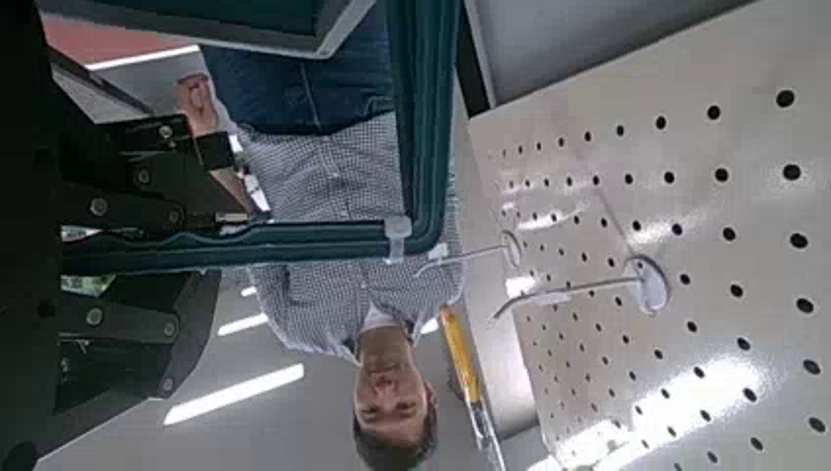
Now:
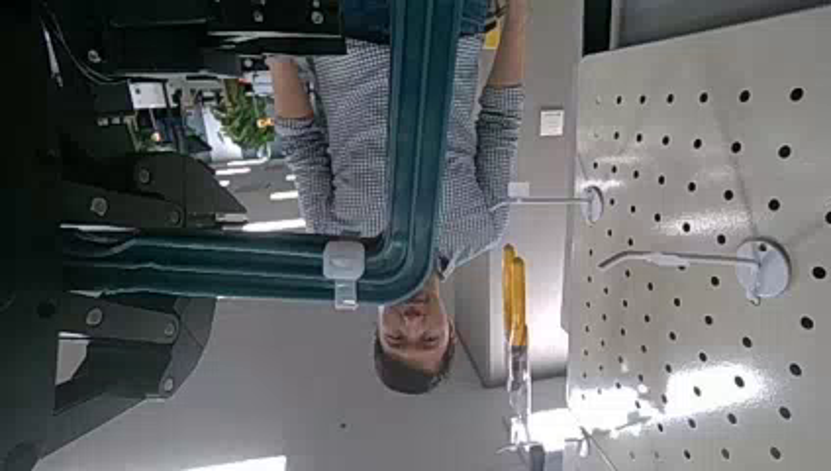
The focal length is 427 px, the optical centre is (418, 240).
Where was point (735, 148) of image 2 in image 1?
[595, 181]
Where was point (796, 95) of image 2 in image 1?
[620, 130]
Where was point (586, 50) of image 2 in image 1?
[472, 112]
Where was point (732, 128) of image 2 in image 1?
[588, 164]
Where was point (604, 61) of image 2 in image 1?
[488, 120]
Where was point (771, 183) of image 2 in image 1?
[629, 207]
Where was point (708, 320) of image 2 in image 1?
[625, 340]
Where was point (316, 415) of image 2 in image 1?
out of view
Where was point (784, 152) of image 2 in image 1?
[629, 178]
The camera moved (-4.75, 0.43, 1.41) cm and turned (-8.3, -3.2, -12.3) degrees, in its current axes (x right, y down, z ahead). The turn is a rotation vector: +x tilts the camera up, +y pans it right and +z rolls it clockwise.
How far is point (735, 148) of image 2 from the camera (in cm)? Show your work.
Same point in image 1: (595, 181)
Lens distortion: small
Without the rotation = (595, 181) rotated by (8.3, 3.2, 12.3) degrees = (644, 159)
Disparity in x = 644 - 735 = -91 px
Pixels from centre = 644 - 418 = 226 px
Depth = (focal length * move right - pixels from centre * move ahead) / disparity = (427 * (-4.75) - 226 * 1.41) / (-91) = (-2028.25 - 318.66) / (-91) = -2346.91 / (-91) = 25.8 cm
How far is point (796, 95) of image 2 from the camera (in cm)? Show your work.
Same point in image 1: (620, 130)
Lens distortion: small
Without the rotation = (620, 130) rotated by (8.3, 3.2, 12.3) degrees = (687, 110)
Disparity in x = 687 - 796 = -109 px
Pixels from centre = 687 - 418 = 269 px
Depth = (focal length * move right - pixels from centre * move ahead) / disparity = (427 * (-4.75) - 269 * 1.41) / (-109) = (-2028.25 - 379.29) / (-109) = -2407.54 / (-109) = 22.1 cm
